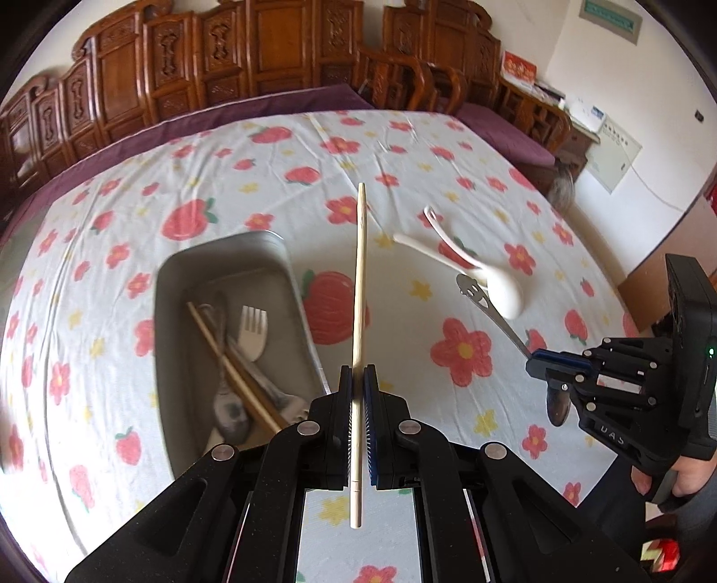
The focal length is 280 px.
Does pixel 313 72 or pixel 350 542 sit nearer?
pixel 350 542

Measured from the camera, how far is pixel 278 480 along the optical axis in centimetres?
5.7

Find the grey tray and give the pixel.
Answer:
(179,273)

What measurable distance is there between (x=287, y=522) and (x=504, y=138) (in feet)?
3.853

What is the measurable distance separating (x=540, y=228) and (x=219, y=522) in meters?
0.517

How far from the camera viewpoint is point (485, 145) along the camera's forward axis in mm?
526

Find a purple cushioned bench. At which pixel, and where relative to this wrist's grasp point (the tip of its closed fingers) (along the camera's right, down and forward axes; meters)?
[511, 134], offset (0.650, -0.760, 0.740)

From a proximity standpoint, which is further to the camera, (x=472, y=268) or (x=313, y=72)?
(x=313, y=72)

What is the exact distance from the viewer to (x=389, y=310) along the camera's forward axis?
266 mm

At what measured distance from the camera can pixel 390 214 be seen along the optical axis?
338 millimetres

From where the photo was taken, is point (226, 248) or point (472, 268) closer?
point (226, 248)

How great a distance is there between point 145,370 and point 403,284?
27.7 cm

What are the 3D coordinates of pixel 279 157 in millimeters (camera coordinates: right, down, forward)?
(-126, -239, 386)

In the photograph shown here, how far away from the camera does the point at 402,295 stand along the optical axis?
0.277 meters

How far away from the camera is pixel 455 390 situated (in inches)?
9.14

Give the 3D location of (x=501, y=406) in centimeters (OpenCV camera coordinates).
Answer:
(13.8, 9.8, 22.7)

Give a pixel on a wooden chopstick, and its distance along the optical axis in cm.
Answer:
(359, 278), 14.7 cm

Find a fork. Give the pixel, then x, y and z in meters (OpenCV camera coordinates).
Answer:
(252, 329), at (-0.090, 0.021, 0.223)

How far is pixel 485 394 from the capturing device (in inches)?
9.15

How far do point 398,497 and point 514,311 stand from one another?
22.4cm

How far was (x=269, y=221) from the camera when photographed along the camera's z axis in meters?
0.308
